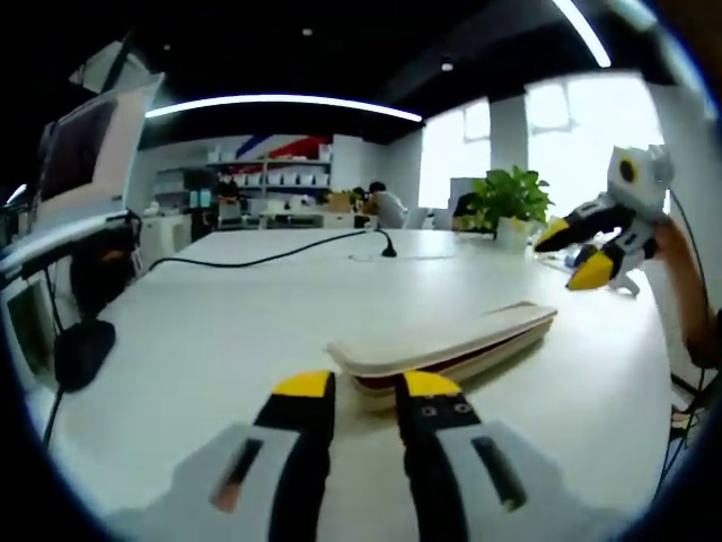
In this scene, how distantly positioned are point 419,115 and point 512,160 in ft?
6.750

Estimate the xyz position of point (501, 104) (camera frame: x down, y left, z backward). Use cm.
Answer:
(-214.2, -175.5, -215.9)

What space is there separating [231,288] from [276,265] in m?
0.135

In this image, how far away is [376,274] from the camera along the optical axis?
16.20 inches

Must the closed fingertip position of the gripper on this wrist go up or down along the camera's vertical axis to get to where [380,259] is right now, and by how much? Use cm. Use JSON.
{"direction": "up", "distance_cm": 7.1}

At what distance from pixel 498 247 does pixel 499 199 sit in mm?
208

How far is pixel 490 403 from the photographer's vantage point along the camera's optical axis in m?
0.126

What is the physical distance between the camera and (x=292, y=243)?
66.2 cm

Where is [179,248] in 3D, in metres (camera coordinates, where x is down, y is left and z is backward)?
(-0.272, 2.659, -2.562)

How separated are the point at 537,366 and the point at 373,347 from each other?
0.157m

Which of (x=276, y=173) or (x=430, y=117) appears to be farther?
(x=276, y=173)

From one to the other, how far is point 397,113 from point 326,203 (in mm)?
2103

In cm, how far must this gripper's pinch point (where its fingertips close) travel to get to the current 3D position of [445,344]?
5.1

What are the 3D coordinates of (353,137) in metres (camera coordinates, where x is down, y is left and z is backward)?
(-2.952, 0.311, -4.747)

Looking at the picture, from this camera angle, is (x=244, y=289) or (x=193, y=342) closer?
(x=193, y=342)

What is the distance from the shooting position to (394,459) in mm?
91

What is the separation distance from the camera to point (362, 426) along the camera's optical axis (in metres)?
0.114

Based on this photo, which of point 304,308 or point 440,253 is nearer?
point 304,308

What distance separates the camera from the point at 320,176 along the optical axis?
15.194ft

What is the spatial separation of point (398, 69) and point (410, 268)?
3.320m

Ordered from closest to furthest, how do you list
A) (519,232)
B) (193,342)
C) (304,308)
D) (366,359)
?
(366,359) → (193,342) → (304,308) → (519,232)

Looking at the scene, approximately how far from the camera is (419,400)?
0.076 metres

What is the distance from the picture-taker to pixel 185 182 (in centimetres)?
257.6

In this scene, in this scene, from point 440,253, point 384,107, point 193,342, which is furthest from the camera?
point 384,107

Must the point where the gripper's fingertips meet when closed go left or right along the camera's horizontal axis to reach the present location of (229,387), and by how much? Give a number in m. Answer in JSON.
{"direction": "left", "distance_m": 0.091}

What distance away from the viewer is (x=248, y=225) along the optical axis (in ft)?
11.503

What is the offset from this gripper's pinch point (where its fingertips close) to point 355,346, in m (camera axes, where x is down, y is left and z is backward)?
(-0.004, 0.004, -0.010)
